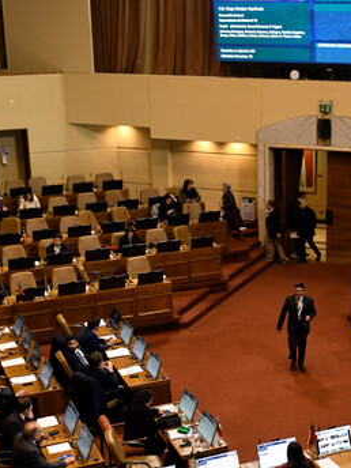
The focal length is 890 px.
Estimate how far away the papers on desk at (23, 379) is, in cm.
1055.5
